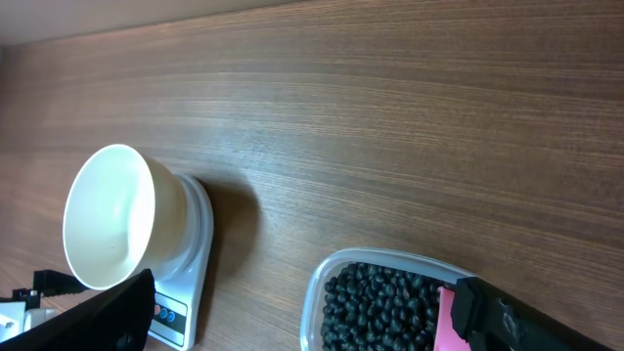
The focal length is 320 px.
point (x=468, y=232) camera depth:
12 in
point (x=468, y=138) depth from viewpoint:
12 in
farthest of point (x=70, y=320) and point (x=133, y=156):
point (x=133, y=156)
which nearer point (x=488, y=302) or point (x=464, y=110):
point (x=488, y=302)
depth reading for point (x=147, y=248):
13 in
